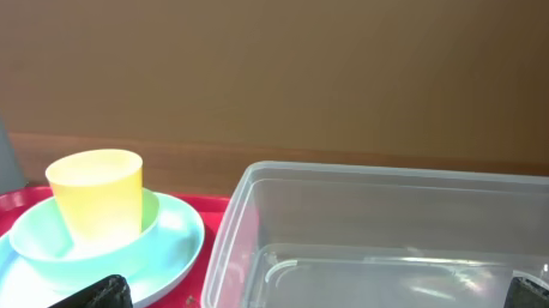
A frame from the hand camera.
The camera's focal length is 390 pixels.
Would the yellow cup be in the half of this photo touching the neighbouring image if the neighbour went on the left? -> Yes
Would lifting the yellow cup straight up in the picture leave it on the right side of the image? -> No
